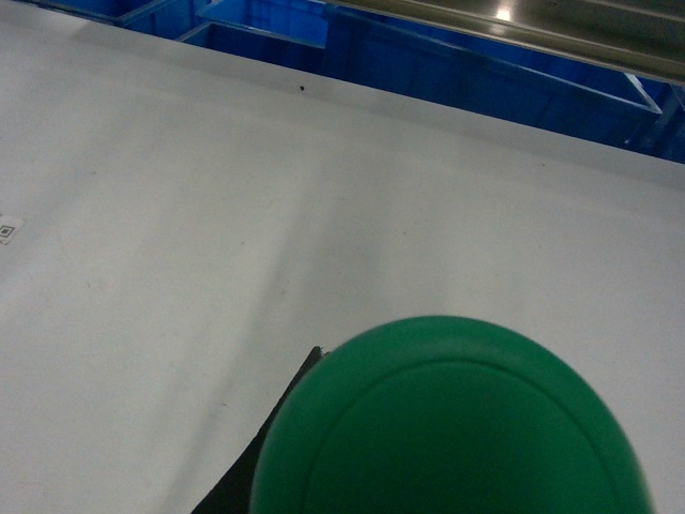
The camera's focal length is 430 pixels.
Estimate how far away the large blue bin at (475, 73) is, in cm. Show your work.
Actual span ≈ 45.7 cm
Endpoints: (328, 38), (656, 118)
Span in the image = √((656 - 328)² + (118 - 38)²) = 338 px
Distance = focal length × actual span / span in the image = 430 × 45.7 / 338 = 58.1 cm
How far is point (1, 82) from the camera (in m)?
0.331
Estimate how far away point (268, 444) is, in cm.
6.8
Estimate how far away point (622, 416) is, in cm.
23.5
